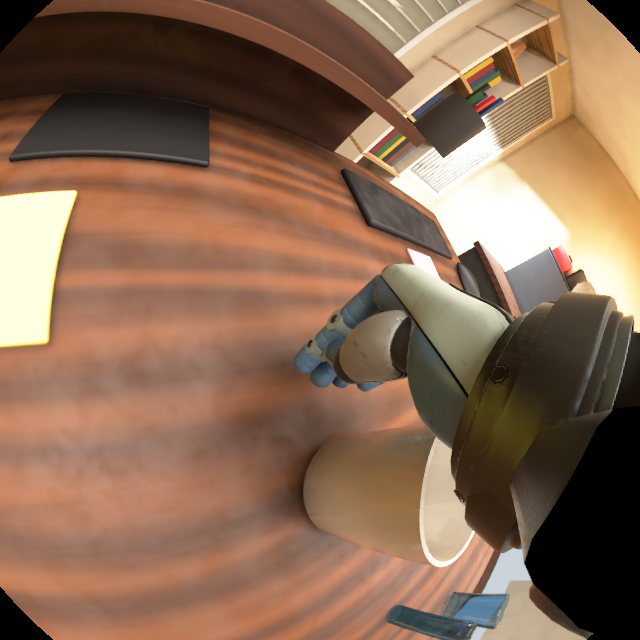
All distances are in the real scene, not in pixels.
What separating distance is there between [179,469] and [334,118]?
493mm

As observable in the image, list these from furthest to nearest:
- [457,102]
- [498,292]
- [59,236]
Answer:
[498,292], [457,102], [59,236]

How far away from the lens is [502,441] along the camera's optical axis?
29 mm

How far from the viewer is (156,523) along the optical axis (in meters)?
0.084

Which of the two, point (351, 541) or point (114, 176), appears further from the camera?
point (114, 176)

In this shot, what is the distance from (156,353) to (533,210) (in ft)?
9.873

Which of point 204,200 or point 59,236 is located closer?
point 59,236

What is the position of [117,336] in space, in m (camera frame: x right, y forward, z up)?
(-0.118, 0.113, -0.010)

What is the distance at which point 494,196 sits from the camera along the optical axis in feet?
6.665

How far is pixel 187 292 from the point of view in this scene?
0.501ft

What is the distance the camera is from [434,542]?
0.338 feet

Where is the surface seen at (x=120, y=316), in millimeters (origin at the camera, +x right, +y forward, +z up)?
(-120, 118, 2)

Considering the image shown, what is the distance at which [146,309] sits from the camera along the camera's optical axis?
0.131m

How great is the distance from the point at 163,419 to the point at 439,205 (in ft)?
10.511

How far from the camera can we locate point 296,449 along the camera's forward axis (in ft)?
0.518

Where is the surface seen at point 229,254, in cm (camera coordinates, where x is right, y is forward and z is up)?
(-7.2, 18.5, 5.2)

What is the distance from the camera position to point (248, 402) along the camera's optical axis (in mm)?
152

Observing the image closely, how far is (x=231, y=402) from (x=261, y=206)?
7.30 inches

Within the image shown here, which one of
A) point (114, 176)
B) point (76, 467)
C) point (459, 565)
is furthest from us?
point (459, 565)

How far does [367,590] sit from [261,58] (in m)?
0.606

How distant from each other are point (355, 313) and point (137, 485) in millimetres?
153

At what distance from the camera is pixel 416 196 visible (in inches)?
93.72

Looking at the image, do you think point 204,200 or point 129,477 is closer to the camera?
point 129,477
